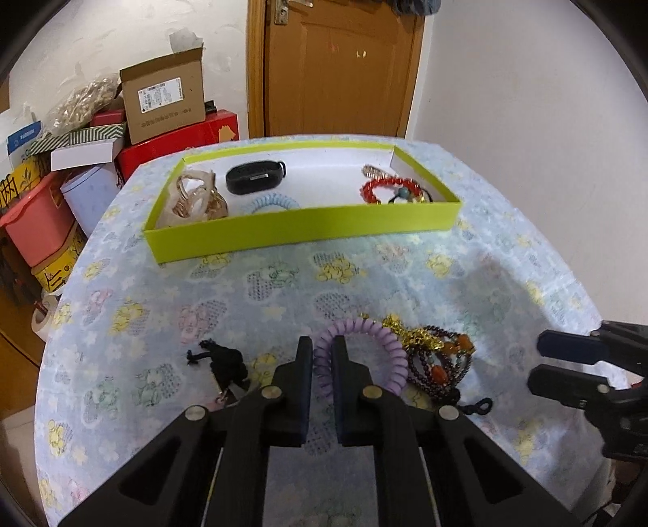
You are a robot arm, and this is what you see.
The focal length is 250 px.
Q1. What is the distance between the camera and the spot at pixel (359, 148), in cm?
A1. Roughly 29.0 cm

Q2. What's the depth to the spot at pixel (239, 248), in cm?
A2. Roughly 18.3 cm

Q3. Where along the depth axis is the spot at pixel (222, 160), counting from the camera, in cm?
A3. Roughly 25.8 cm

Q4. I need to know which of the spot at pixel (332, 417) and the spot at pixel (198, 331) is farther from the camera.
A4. The spot at pixel (198, 331)

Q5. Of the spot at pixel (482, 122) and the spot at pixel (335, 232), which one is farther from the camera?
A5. The spot at pixel (482, 122)

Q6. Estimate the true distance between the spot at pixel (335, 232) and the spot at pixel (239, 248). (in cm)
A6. Roughly 7.7 cm

